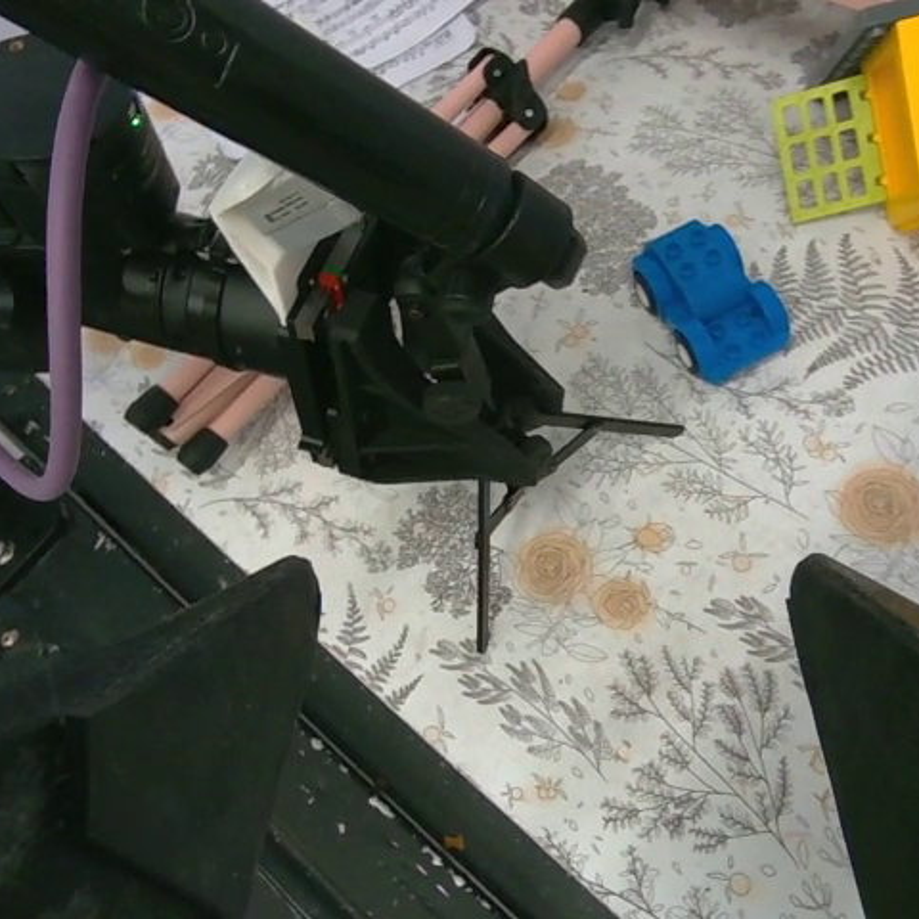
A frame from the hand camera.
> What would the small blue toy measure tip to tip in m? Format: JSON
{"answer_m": 0.088}
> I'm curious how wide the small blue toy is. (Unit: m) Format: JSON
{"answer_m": 0.050}
